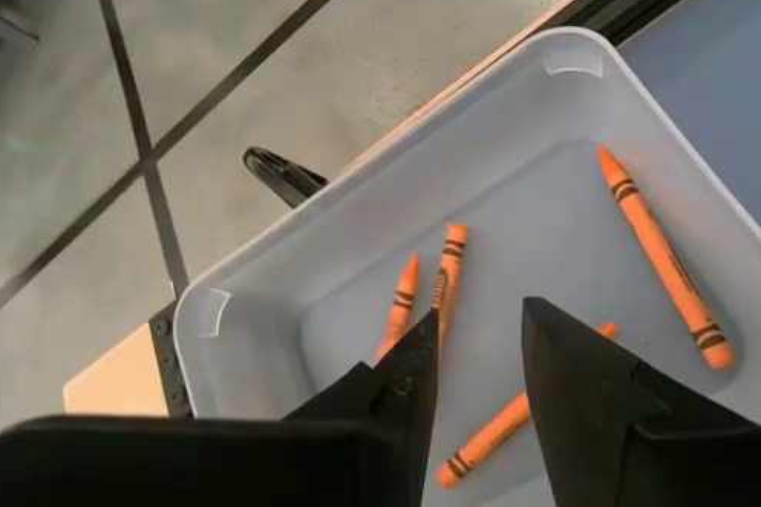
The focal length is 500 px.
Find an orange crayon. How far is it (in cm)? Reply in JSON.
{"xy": [709, 336], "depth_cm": 17.0}
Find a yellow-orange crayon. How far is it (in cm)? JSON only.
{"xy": [512, 417], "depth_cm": 19.6}
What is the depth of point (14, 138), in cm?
224.4
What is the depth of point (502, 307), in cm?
20.8
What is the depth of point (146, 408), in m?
0.287
